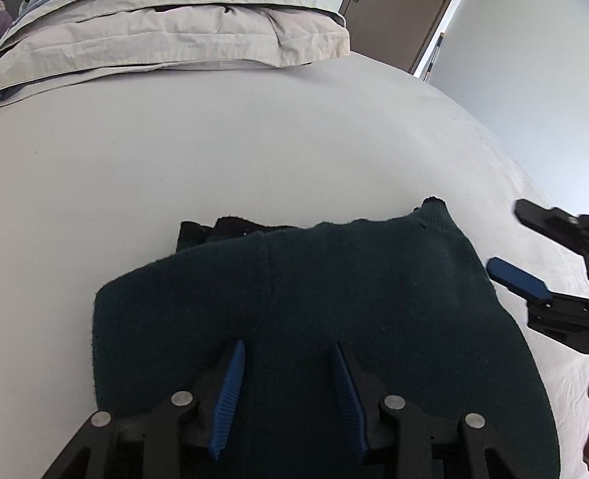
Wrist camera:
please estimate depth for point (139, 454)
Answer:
about 2.1 inches
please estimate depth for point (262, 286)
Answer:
about 5.1 inches
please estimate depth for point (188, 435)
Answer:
about 2.3 inches
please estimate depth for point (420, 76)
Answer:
about 88.0 inches
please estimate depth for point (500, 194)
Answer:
about 15.7 inches
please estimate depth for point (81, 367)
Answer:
about 3.7 inches
